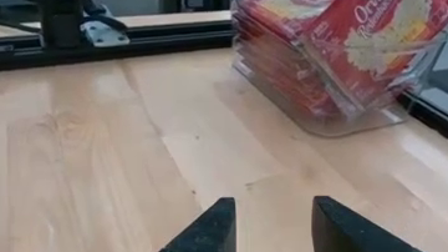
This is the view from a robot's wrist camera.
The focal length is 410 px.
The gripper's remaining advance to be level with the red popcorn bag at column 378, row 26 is 29 centimeters.
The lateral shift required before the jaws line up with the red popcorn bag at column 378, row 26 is 12 centimeters to the right.
